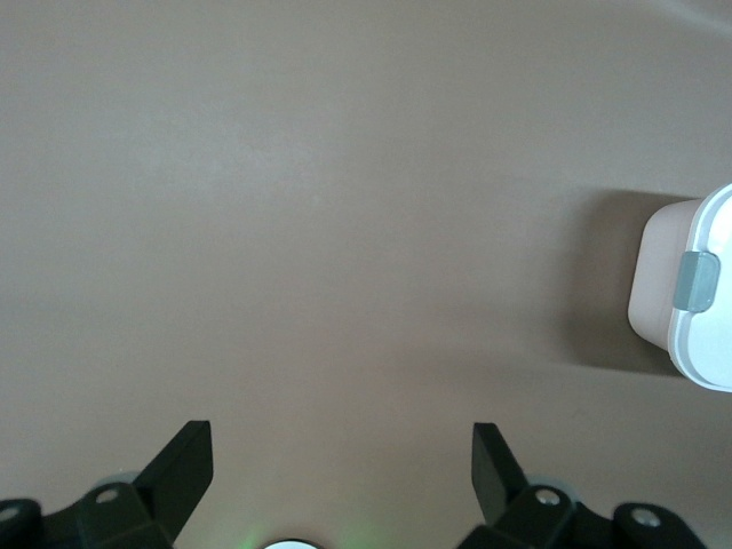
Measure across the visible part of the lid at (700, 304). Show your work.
Physical size ≈ 20.0 cm
Edge pixels: (700, 206), (700, 384)
Apparent size = 384 − 206 = 178 px
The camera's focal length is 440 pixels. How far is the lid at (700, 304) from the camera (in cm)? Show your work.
Depth = focal length × physical size ÷ apparent size = 440 × 20.0 ÷ 178 = 49.4 cm
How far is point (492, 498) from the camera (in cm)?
12.5
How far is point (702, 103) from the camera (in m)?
0.603
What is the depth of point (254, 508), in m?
0.678
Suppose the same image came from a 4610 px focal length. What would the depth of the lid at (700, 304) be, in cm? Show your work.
Depth = focal length × physical size ÷ apparent size = 4610 × 20.0 ÷ 178 = 518.0 cm
